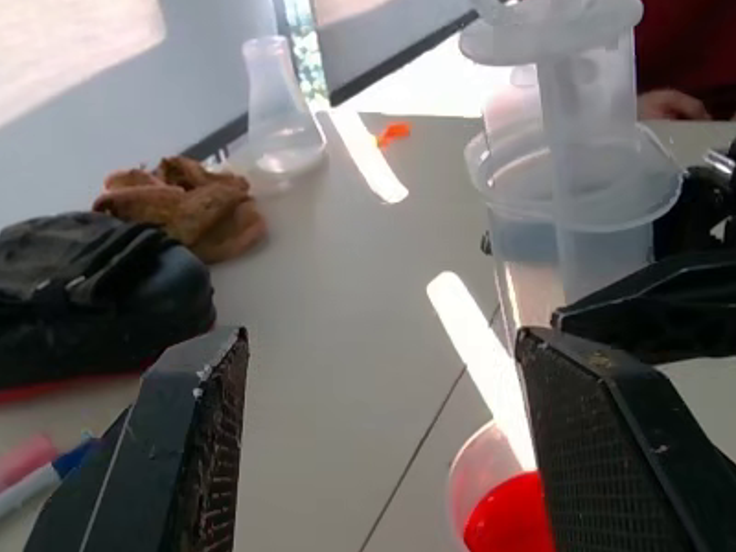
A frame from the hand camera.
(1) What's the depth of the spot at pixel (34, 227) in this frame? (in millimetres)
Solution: It's roughly 581 mm from the lens.
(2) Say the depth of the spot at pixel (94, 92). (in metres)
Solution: The depth is 0.915 m.
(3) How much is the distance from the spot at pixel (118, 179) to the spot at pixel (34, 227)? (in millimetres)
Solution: About 96 mm, straight-line.
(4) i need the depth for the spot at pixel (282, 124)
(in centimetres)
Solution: Maybe 77.3 cm.
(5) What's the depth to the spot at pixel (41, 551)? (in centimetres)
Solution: Estimated at 5.9 cm.
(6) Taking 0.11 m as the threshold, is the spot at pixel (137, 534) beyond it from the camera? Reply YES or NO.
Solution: NO
